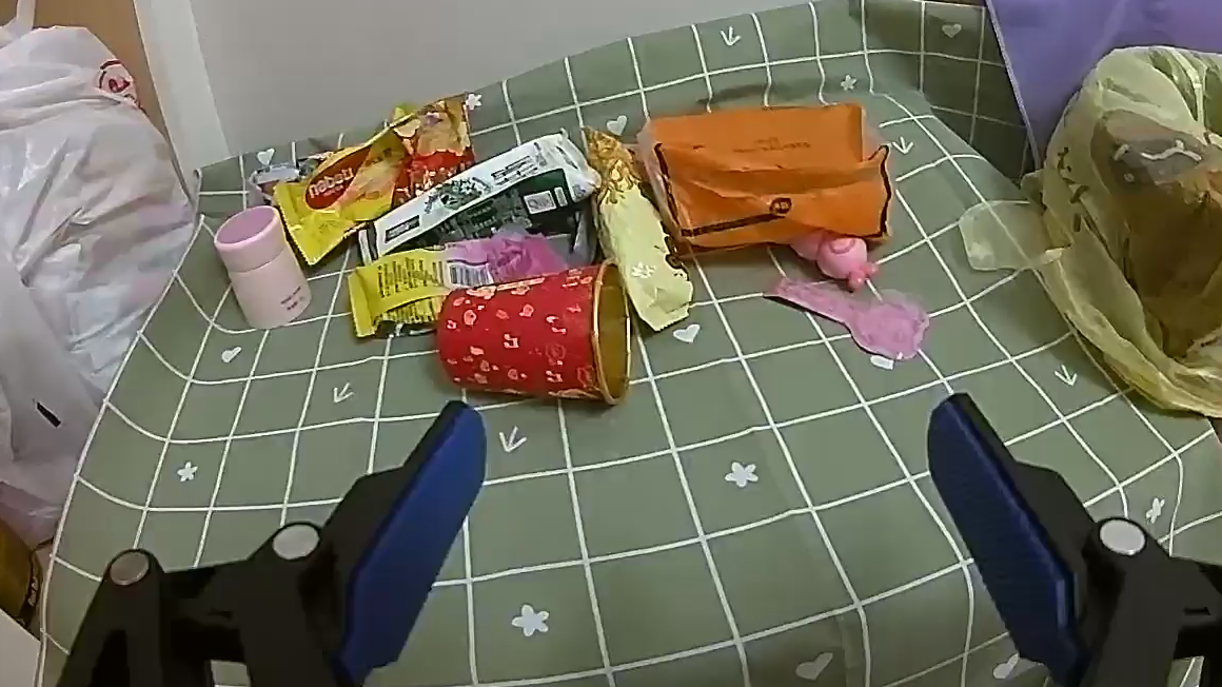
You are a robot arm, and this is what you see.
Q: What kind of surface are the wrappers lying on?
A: A green checked tablecloth
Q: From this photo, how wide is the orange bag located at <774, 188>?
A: I'd say 14.2 cm.
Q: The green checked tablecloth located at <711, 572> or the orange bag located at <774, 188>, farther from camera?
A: Probably the orange bag.
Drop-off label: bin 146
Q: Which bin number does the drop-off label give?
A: The label gives bin 146.
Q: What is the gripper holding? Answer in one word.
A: Nothing
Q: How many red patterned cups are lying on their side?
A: There is one red patterned cup on its side.
